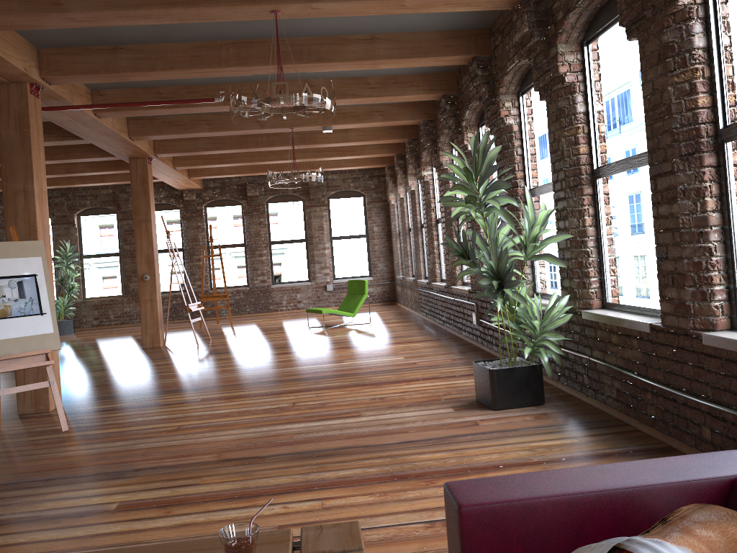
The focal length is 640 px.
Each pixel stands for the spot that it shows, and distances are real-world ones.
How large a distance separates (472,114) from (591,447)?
185 inches

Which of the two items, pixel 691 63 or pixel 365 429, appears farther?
pixel 365 429

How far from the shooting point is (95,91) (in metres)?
7.43

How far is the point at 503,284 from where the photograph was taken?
467cm

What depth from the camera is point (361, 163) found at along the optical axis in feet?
44.6

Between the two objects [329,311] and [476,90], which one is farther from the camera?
[329,311]

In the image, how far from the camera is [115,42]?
19.5 feet

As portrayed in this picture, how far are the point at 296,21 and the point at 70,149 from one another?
6080 mm

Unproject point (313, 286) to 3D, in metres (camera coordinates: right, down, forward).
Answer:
(-1.33, 0.96, 15.36)

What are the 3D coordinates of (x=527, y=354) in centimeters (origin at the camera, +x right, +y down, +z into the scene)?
(117, 79, 469)

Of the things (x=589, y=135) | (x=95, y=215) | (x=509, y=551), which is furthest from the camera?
(x=95, y=215)

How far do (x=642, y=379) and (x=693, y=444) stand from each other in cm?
52

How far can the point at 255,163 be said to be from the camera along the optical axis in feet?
39.8

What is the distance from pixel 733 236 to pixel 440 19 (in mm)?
3646

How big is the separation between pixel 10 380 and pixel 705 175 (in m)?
8.09

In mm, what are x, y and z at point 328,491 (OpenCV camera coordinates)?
(-210, 1286, 3356)

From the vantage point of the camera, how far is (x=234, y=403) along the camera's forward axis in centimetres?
567

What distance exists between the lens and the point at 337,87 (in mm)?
7695

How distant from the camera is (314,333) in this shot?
35.0ft

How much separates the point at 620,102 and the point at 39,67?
202 inches

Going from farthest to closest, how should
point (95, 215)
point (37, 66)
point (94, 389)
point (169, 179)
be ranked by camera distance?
point (95, 215) > point (169, 179) > point (94, 389) > point (37, 66)

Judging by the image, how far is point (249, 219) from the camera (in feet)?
50.0

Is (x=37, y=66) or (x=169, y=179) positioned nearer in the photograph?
(x=37, y=66)
